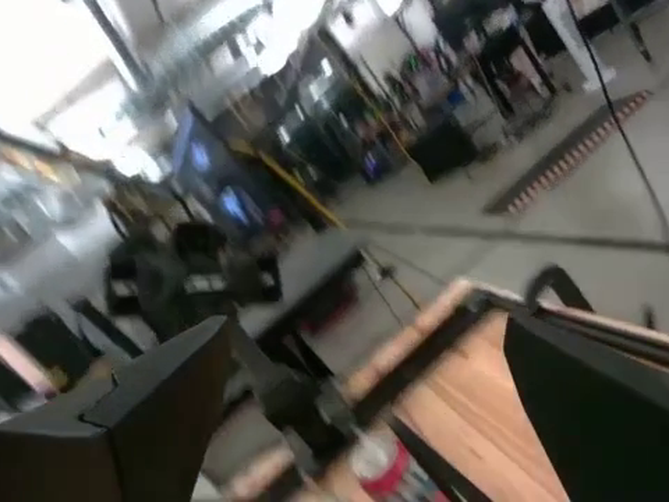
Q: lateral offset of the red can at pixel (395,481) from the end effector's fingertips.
right by 0.052 m
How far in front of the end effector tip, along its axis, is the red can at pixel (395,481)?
0.242 m
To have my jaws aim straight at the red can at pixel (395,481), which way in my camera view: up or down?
down
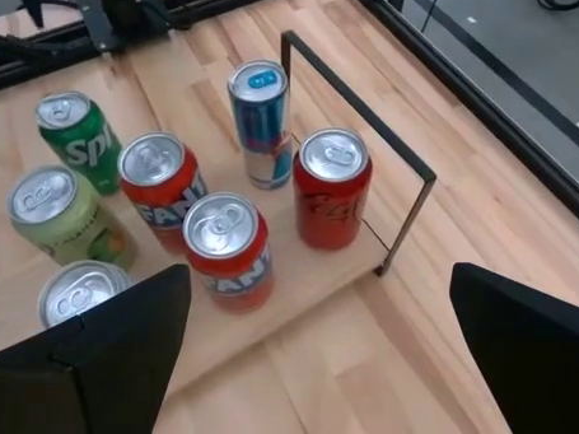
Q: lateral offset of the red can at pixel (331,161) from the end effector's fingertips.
right by 0.024 m
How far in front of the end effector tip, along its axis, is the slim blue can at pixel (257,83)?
0.277 m
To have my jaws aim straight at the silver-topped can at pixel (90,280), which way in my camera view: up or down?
down
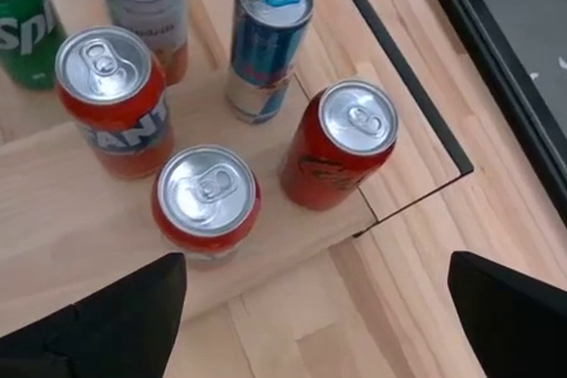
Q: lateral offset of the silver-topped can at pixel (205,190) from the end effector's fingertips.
left by 0.056 m
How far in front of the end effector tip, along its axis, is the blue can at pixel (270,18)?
0.195 m
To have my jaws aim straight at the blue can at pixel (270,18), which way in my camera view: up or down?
up
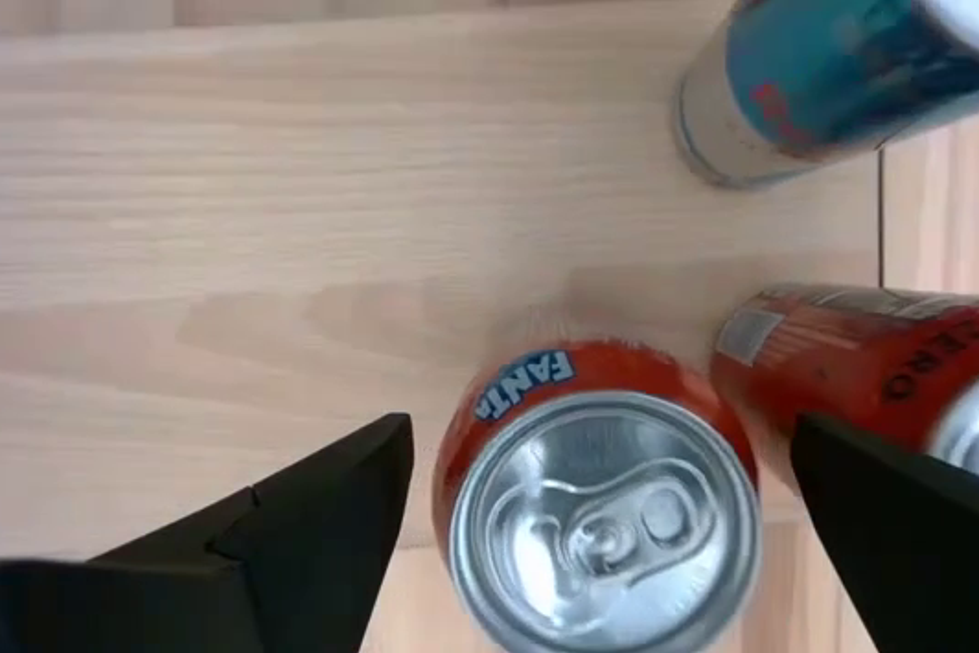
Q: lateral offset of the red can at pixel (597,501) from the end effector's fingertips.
left by 0.004 m
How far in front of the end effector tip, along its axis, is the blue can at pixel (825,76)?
0.030 m
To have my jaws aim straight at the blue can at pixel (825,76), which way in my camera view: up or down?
up
